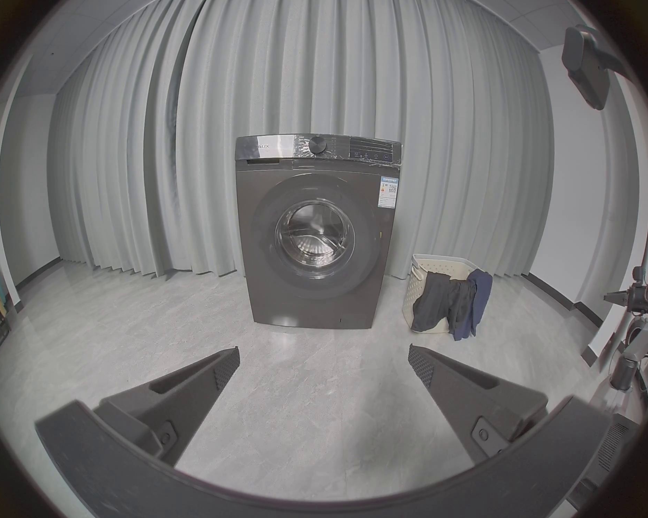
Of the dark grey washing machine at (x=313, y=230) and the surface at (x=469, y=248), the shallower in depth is the dark grey washing machine at (x=313, y=230).
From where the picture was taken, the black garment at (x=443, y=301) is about 68.5 centimeters away.
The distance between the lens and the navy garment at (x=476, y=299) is 67.5 centimeters.
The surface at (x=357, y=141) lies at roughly 53.4 centimeters from the camera.
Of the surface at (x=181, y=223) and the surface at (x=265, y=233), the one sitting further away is the surface at (x=181, y=223).
